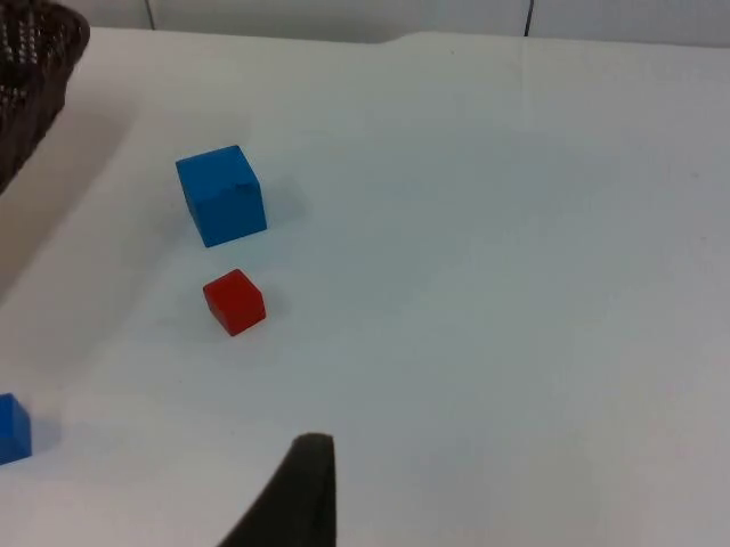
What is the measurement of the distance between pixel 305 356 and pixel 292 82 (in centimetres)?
32.1

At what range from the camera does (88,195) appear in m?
0.57

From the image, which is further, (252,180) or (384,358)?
(252,180)

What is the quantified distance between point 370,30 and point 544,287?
382 mm

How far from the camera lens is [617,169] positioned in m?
0.58

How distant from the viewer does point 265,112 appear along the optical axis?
25.16 inches

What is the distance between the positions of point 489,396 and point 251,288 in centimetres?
17.2

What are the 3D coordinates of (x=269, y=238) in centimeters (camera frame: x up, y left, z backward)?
(4.2, 7.3, -53.5)

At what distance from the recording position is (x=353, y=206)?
55.8 cm

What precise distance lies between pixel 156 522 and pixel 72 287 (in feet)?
0.65

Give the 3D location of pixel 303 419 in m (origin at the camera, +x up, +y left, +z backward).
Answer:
(-0.079, 0.037, -0.432)

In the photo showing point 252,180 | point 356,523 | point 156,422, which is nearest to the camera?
point 356,523

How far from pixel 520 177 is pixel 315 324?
22.4 cm

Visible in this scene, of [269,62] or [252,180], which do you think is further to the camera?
[269,62]

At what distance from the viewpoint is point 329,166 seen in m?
0.59

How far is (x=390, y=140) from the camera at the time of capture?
2.008 ft

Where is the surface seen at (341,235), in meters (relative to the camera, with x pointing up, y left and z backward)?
(0.045, 0.017, -0.536)

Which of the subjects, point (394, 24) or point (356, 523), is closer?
point (356, 523)

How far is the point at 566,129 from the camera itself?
2.032 feet

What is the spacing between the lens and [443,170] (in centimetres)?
58.5

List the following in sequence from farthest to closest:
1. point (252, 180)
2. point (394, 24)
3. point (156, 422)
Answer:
point (394, 24), point (252, 180), point (156, 422)

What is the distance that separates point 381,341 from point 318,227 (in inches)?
4.76

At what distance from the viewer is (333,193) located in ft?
1.86
